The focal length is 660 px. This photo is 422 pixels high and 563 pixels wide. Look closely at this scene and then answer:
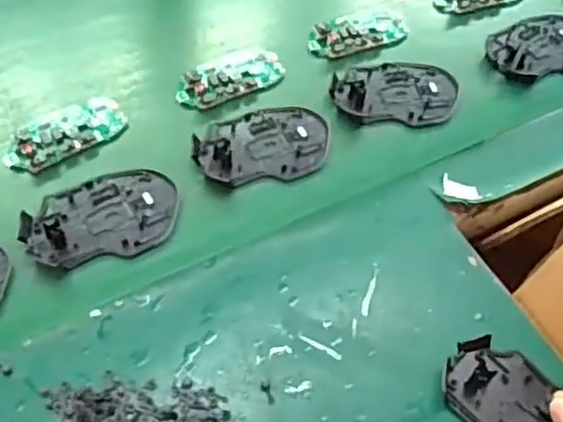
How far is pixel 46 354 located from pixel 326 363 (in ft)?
0.601

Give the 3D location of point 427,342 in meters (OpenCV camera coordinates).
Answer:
(0.099, 0.090, 0.457)

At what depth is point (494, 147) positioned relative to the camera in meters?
0.566

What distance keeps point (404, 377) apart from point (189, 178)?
21.9cm

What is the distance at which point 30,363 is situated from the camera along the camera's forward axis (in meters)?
0.418

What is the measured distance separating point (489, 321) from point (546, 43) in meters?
0.316

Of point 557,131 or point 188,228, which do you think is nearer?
point 188,228

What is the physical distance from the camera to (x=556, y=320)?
0.467 metres

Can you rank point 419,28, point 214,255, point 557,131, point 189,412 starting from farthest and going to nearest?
point 419,28, point 557,131, point 214,255, point 189,412

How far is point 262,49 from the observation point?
62.3 cm

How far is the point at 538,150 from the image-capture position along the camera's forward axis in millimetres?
566

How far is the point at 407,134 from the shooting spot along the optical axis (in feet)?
1.863

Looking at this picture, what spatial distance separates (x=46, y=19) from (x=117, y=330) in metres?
0.349

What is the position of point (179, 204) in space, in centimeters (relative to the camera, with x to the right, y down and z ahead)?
(-7.8, -0.5, 50.1)

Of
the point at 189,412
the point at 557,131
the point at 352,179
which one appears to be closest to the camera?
the point at 189,412

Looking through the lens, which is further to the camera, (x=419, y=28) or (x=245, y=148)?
(x=419, y=28)

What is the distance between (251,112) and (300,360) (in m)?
0.228

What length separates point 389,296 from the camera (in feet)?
1.563

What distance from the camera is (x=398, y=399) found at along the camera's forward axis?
0.431m

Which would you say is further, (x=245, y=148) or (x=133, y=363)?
(x=245, y=148)

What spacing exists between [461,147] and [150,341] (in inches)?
12.01

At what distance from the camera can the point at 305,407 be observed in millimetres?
422

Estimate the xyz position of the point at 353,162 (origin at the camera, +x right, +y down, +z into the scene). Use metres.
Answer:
(0.058, -0.039, 0.540)
